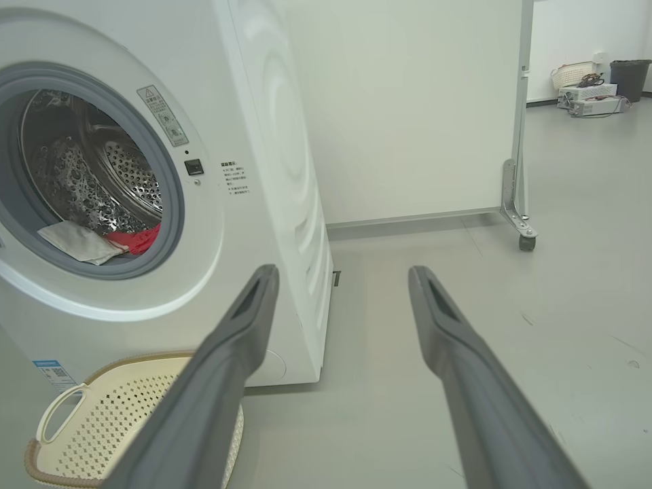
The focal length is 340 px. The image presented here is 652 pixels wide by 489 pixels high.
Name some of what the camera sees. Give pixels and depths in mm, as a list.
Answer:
- basket (100, 413): 559 mm
- washing machine (276, 169): 509 mm
- clothes (134, 239): 593 mm

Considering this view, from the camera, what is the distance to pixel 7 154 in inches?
19.92

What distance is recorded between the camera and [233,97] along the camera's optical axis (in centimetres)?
41.2

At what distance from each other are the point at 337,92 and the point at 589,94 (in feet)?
7.558

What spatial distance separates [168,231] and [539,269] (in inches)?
32.48

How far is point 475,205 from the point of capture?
1.031 meters

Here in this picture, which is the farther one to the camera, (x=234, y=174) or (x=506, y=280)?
(x=506, y=280)

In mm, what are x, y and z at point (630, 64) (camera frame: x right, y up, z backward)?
(2138, 1268, -2302)

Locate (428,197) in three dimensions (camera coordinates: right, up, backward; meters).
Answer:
(0.314, 0.142, -1.034)

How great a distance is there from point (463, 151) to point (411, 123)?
17.1cm

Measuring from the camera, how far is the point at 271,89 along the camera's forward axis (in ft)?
1.765

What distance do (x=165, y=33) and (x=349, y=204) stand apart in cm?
72.8

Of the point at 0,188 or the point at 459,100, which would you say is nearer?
the point at 0,188

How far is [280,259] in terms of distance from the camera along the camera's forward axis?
19.25 inches

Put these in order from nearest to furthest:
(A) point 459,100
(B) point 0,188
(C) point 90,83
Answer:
(C) point 90,83 < (B) point 0,188 < (A) point 459,100

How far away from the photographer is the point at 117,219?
68.1 cm

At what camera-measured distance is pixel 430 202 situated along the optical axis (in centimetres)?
104.0

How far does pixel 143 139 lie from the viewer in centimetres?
44.9
